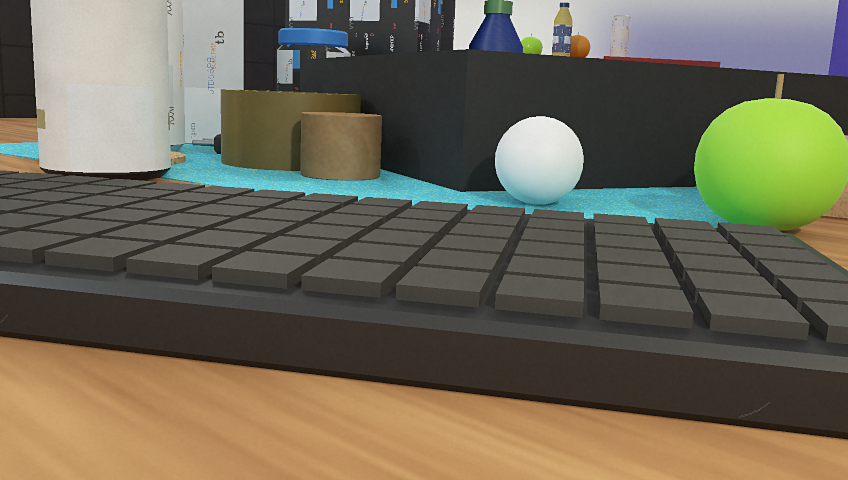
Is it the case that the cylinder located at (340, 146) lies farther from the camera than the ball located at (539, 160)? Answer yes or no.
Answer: Yes
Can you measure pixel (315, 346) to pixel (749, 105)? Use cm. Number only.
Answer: 24.3
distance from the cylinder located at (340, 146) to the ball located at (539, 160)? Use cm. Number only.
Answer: 13.1
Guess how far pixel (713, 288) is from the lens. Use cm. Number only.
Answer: 15.1
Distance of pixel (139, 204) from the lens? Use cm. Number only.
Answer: 22.1
